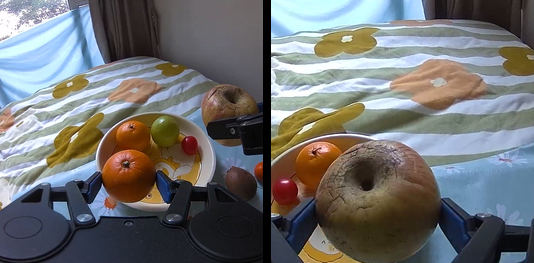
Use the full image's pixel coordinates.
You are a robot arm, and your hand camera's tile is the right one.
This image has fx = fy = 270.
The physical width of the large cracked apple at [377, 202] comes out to 6.0 centimetres.
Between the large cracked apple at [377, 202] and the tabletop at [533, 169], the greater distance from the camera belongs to the tabletop.
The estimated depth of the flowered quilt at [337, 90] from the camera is 81.7 centimetres.
